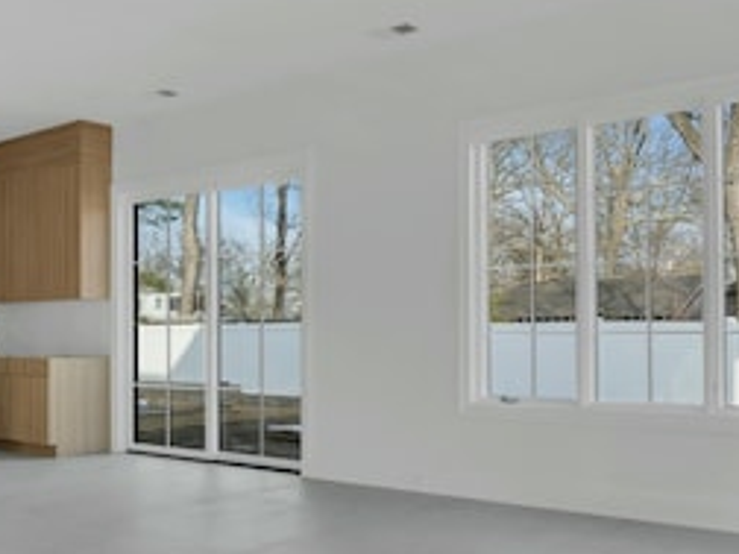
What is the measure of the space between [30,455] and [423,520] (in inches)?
178

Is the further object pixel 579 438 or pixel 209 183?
pixel 209 183

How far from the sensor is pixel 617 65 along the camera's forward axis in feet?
16.4

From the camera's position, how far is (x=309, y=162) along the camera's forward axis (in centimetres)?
657

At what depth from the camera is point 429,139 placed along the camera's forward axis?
231 inches

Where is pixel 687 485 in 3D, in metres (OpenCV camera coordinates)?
(1.73, 1.13, 4.53)

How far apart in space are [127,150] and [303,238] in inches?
95.8

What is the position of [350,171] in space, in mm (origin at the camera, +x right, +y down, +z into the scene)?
(-117, -741, 6293)

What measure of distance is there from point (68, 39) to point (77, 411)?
11.4 feet

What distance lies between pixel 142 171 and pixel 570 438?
15.4 feet

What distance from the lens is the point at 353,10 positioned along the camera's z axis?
17.3 ft

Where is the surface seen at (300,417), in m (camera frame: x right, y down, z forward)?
(-0.51, 1.09, 6.64)

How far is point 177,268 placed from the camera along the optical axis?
7.74 metres

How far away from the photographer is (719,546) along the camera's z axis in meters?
4.06

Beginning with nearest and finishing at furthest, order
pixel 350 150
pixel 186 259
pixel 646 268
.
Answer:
pixel 646 268 → pixel 350 150 → pixel 186 259

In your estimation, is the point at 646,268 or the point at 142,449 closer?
the point at 646,268

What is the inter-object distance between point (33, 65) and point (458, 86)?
10.0ft

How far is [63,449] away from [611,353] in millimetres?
5036

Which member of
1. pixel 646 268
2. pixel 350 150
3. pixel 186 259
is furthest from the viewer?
pixel 186 259

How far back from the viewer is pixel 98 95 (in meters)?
7.24

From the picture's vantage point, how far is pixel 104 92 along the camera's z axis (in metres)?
7.15

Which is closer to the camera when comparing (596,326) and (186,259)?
(596,326)

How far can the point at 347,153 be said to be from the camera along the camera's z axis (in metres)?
6.33
